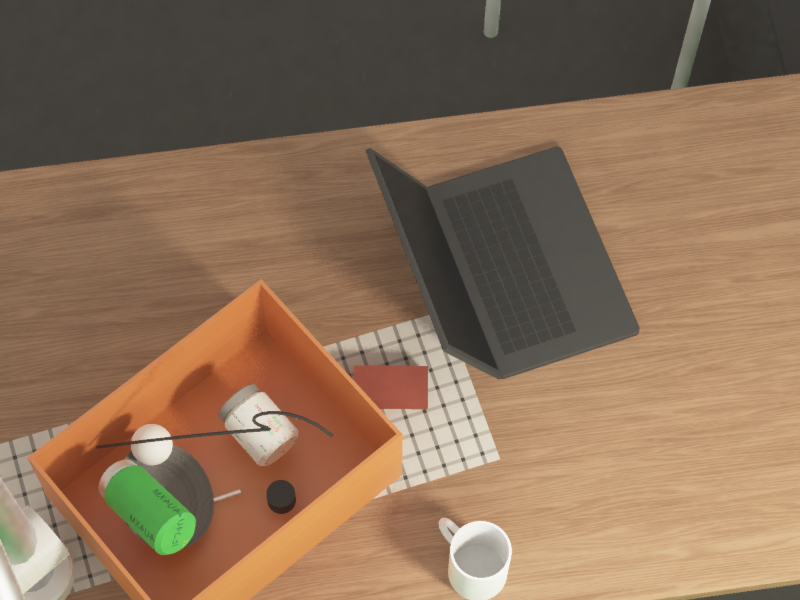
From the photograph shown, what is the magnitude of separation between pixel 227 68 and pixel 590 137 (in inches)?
39.83

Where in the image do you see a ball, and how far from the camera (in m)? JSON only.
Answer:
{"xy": [151, 449], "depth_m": 2.685}

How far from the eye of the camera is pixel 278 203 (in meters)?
2.97

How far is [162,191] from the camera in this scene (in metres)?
2.98

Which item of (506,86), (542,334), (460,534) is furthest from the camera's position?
(506,86)

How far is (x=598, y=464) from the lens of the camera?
281.0 centimetres

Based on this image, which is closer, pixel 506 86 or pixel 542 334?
pixel 542 334

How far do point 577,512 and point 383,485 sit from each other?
0.28 meters

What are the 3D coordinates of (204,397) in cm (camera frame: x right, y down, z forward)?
(-28.1, 14.0, 284.3)

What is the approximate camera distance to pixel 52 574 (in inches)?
106.30

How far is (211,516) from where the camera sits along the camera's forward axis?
276.1 centimetres

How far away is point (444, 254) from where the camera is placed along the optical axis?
2879 mm

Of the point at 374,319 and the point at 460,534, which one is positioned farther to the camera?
the point at 374,319

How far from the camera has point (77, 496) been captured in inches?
109.53

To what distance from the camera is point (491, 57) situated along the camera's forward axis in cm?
380.9

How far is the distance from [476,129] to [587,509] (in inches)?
24.55

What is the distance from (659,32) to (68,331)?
1479 mm

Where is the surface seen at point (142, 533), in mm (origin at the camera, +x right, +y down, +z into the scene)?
(-337, 306, 2590)
